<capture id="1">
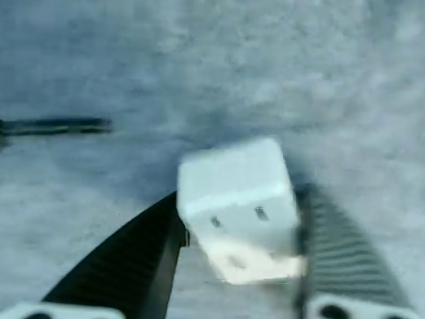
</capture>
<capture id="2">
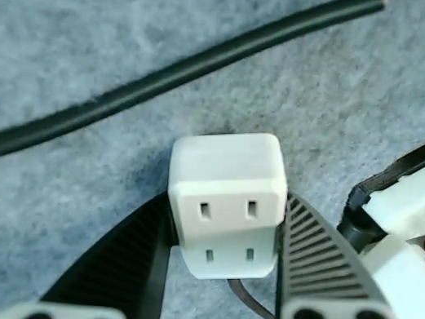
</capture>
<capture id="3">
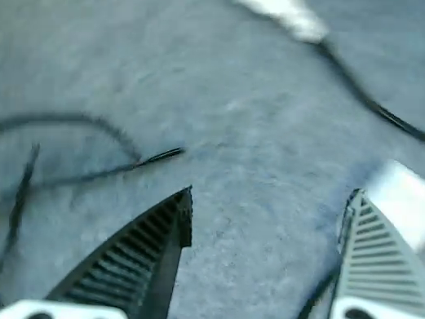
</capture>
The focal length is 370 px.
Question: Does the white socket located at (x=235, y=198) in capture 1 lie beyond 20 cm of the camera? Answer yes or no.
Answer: No.

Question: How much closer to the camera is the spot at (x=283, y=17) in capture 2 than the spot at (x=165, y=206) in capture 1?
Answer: 2.0 cm.

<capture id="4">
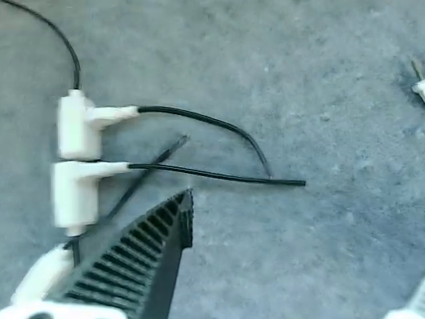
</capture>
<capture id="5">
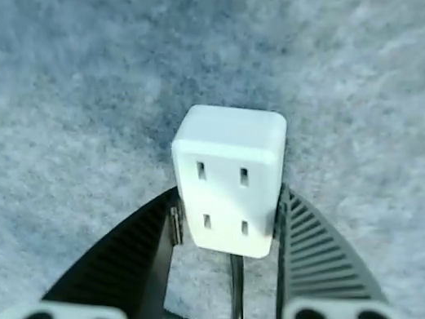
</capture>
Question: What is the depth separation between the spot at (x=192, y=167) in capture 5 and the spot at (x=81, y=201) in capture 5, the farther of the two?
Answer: About 5.5 cm.

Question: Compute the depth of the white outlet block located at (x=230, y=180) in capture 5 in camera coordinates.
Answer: About 11.7 cm.

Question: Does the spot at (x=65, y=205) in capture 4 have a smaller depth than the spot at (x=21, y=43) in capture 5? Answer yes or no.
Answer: No.

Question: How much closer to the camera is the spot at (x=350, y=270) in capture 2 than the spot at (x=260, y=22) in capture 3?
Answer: 11.9 cm.

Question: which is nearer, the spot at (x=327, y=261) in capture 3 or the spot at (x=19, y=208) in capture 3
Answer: The spot at (x=327, y=261) in capture 3.

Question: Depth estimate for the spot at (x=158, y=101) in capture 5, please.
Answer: About 13.1 cm.

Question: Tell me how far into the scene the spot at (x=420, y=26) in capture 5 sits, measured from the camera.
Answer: About 10.2 cm.

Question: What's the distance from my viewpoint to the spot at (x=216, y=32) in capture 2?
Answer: About 9.7 cm.

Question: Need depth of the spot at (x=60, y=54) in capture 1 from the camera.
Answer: About 10.0 cm.

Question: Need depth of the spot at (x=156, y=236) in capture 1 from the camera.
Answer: About 10.7 cm.

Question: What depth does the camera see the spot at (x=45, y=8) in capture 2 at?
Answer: About 7.9 cm.

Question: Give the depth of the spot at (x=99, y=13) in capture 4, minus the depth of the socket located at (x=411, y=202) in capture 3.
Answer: 14.8 cm.

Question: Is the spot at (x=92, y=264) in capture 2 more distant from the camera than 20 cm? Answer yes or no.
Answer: No.

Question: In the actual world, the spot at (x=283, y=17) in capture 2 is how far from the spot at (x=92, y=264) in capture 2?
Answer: About 8.3 cm.

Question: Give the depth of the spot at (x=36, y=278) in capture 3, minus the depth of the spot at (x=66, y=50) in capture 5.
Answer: 13.3 cm.

